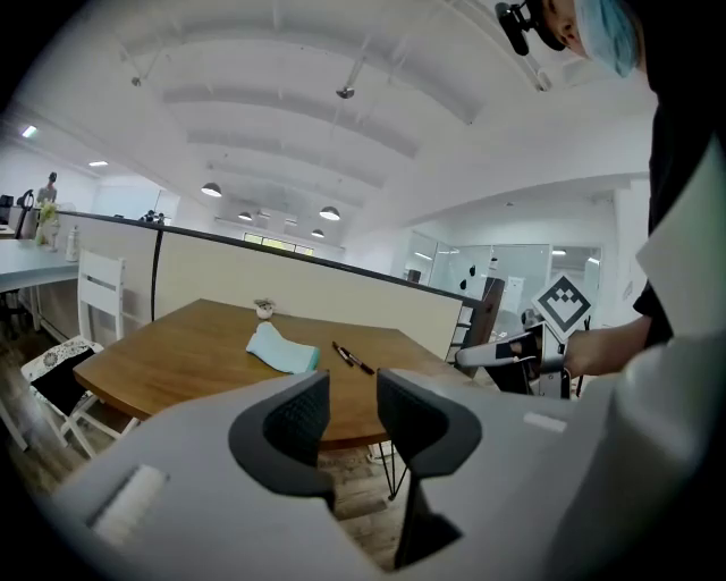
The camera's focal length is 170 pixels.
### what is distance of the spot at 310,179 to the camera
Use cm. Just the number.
415

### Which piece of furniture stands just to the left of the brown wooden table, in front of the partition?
A white chair

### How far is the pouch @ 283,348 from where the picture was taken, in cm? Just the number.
38

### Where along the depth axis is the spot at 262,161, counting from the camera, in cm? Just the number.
342

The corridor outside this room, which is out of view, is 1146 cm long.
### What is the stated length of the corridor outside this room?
1146 cm

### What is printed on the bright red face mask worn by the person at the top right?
The person's face mask is light blue, not bright red.

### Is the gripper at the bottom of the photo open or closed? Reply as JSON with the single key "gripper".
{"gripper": "open"}

